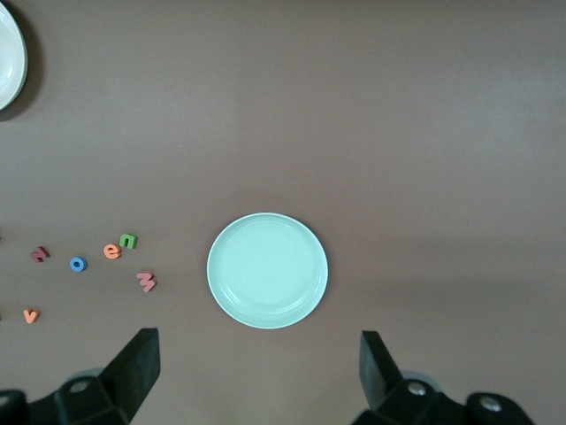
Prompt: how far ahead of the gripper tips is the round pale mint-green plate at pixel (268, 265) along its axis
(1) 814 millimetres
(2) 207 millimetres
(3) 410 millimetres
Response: 3

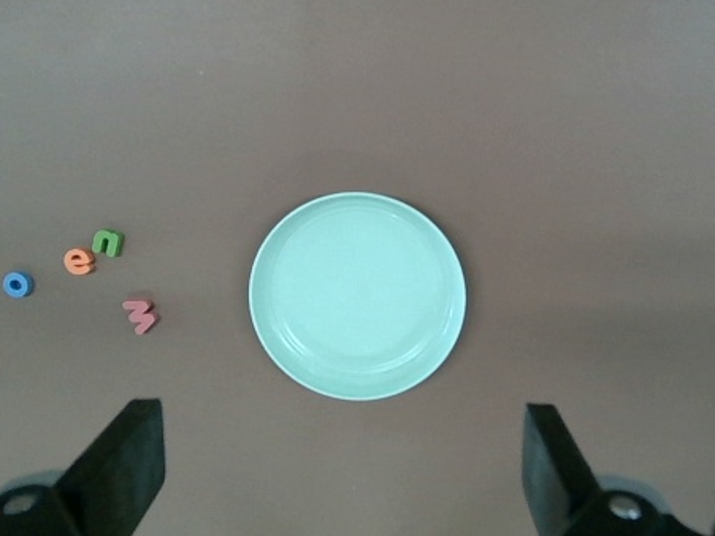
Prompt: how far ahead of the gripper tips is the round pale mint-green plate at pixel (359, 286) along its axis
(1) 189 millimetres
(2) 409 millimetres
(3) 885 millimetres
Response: 2

